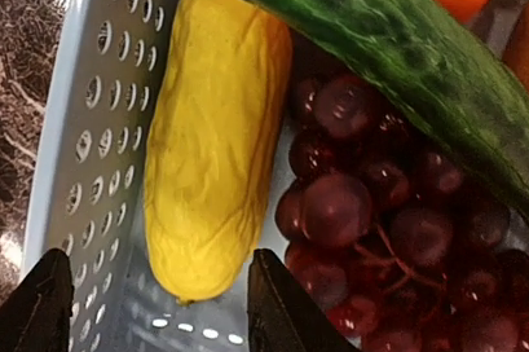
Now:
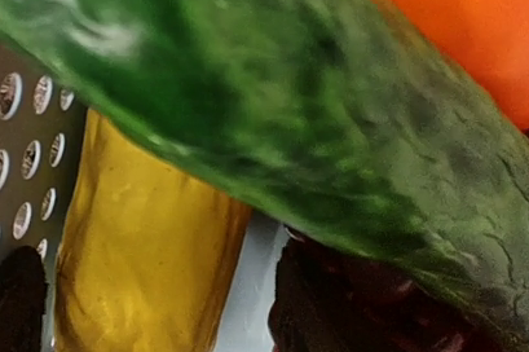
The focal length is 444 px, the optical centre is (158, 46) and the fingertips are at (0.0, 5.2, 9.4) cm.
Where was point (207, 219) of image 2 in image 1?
[252, 75]
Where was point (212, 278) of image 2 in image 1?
[259, 125]
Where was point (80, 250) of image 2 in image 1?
[168, 113]
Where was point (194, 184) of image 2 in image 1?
[243, 49]
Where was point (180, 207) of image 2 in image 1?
[234, 64]
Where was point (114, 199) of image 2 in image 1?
[192, 65]
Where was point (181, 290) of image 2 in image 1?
[237, 127]
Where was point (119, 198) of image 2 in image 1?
[195, 63]
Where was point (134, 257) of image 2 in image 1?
[205, 100]
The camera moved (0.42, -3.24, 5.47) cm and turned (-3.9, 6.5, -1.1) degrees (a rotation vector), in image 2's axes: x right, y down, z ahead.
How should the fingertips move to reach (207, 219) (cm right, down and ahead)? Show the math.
Same point in image 1: (252, 75)
Lens distortion: small
Corrected for the turn = (252, 75) rotated by (3.9, -6.5, 1.1) degrees = (200, 46)
Parallax in y = 46 − 219 = -173 px
Pixels from centre = 46 − 46 = 0 px
Depth = (focal length × move down − pixels from centre × move ahead) / parallax = (444 × (-3.24) − 0 × 5.47) / (-173) = (-1438.56 − 0) / (-173) = -1438.56 / (-173) = 8.3 cm
Right of the camera ≈ 1.0 cm
Down from the camera ≈ 3.4 cm
Offset = (right, down, depth) − fingertips = (1.0, 3.4, 8.3) − (0.0, 5.2, 9.4) = (1.0, -1.8, -1.1) cm
Is that point where the fingertips would close? no
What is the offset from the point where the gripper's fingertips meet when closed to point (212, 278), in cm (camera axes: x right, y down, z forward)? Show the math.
Same point in image 1: (259, 125)
Lens distortion: too large to triangulate
Estimated depth ≈ 8.2 cm
Right of the camera ≈ 1.1 cm
Down from the camera ≈ 4.8 cm
Offset = (right, down, depth) − fingertips = (1.1, 4.8, 8.2) − (0.0, 5.2, 9.4) = (1.1, -0.4, -1.2) cm
Is that point where the fingertips would close? yes
